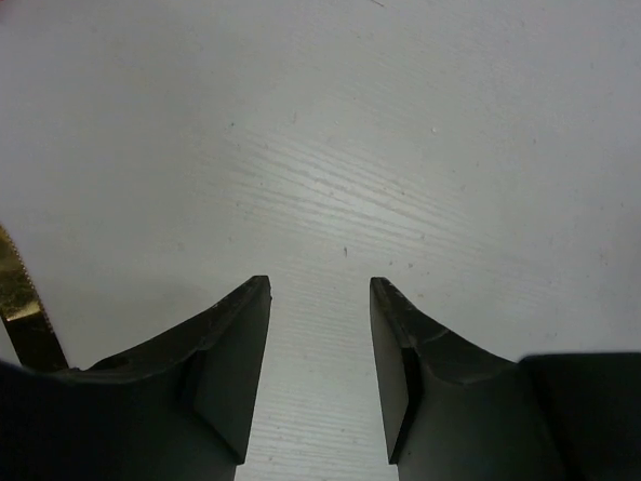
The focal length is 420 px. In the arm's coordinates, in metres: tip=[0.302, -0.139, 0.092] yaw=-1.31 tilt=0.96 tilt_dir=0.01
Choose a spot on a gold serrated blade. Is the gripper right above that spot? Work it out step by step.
Gold serrated blade: pixel (15, 295)
Spot straight below the gripper: (279, 272)
Offset right in the image ≈ -0.120 m
Offset up in the image ≈ -0.008 m
Image right, in the arm's axes = (cos(yaw), sin(yaw)) = (cos(-1.31), sin(-1.31)) = (0.258, -0.966)
Image up, in the arm's axes = (-sin(yaw), cos(yaw)) = (0.966, 0.258)
Move = offset right * image right + offset up * image up = -0.120 * (0.258, -0.966) + (-0.008) * (0.966, 0.258) = (-0.039, 0.114) m
Target = tip + move = (0.302, -0.139) + (-0.039, 0.114) = (0.263, -0.025) m
Distance to move = sqrt((-0.039)^2 + 0.114^2) = 0.120 m
Lined up (within 0.02 m)? 0.120 >= 0.02, so no
